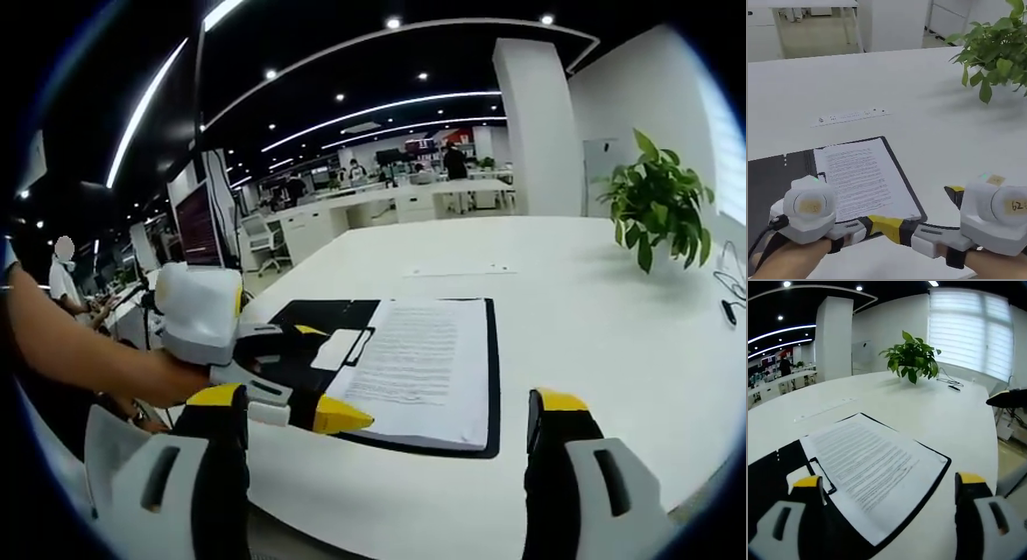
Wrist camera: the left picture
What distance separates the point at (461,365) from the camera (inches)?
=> 12.2 in
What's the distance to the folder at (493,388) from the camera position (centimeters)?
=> 27.0 cm
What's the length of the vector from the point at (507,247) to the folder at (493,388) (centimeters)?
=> 53.1 cm
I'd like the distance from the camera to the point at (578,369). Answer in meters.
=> 0.247 m
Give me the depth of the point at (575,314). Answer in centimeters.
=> 34.5 cm
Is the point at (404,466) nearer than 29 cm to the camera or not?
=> yep
